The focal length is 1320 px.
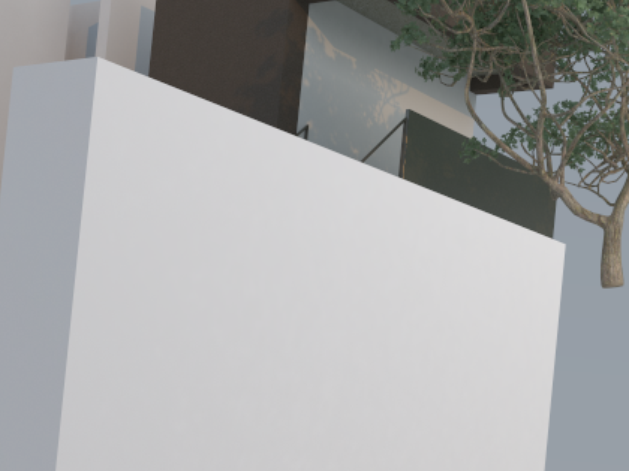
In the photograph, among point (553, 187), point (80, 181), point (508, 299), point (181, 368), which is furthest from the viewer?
point (553, 187)

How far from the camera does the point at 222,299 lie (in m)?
5.83

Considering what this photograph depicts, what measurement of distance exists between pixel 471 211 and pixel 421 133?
5.12 m

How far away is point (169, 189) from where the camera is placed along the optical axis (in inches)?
219

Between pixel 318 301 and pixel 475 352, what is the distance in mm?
1581

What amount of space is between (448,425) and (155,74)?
7.38 m

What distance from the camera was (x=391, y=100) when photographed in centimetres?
1436

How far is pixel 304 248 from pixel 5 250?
59.9 inches

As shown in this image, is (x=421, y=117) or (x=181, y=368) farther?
(x=421, y=117)

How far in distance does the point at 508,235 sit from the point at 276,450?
2480 millimetres

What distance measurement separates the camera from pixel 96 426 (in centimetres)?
519

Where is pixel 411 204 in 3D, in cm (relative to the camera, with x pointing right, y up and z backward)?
(51, 16, -708)

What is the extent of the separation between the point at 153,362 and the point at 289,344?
36.7 inches

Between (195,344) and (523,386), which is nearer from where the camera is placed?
(195,344)

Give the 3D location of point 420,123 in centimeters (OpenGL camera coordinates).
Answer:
(99, 104, -1263)

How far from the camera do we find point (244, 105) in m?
13.0

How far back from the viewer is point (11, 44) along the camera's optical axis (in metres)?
14.8

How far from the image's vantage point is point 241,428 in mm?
5923

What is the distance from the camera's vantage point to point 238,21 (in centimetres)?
1327

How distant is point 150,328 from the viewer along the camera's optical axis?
5.46m

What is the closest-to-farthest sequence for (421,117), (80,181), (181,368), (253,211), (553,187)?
(80,181) < (181,368) < (253,211) < (553,187) < (421,117)

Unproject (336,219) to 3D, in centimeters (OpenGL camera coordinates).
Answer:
(11, 8, -653)
